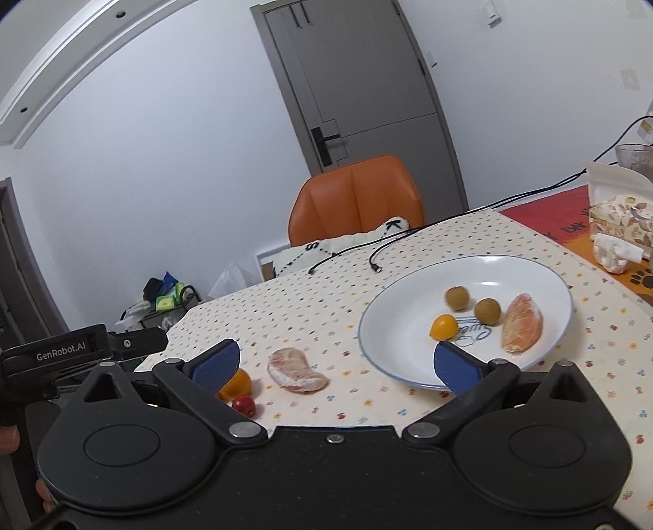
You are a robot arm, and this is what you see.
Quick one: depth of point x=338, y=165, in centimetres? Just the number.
169.2
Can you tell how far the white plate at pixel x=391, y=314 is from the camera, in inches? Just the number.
12.6
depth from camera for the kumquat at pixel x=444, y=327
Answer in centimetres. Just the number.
26.9
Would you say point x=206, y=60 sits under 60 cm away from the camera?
No.
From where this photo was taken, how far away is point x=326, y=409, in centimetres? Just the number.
25.4
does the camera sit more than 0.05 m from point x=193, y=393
Yes.
